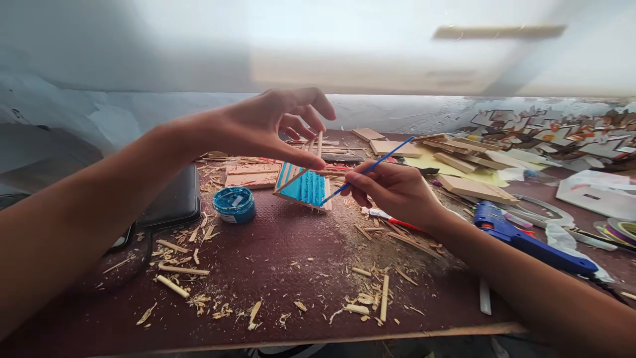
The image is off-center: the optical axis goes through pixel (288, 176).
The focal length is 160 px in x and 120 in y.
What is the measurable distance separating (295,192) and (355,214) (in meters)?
0.118

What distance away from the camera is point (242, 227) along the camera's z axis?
239mm

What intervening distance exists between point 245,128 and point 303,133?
0.350 ft

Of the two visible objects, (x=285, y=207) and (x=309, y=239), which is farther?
(x=285, y=207)

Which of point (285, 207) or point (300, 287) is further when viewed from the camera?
point (285, 207)

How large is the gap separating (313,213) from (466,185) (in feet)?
1.029

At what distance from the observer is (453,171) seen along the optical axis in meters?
0.377

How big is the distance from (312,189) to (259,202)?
0.317 ft

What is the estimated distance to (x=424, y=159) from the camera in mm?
421

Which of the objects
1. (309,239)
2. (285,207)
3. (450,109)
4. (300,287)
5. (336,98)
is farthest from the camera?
(450,109)

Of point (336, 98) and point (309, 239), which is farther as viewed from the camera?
point (336, 98)

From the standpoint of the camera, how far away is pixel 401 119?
60.8 centimetres

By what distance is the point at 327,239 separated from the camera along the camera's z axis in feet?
0.753

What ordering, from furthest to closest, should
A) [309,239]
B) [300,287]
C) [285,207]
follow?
[285,207], [309,239], [300,287]

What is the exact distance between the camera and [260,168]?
0.344m

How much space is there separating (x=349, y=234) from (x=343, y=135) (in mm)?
446

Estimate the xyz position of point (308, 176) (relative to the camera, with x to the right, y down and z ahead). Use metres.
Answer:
(0.035, -0.001, 0.283)

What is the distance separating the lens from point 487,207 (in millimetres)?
271

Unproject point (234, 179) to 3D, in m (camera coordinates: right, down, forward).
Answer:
(-0.105, 0.006, 0.307)

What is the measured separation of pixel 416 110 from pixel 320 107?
2.090 ft

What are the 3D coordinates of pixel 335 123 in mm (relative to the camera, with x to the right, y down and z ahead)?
(167, -263, 586)

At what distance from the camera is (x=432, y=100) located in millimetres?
551

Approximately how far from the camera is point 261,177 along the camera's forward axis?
1.037 ft
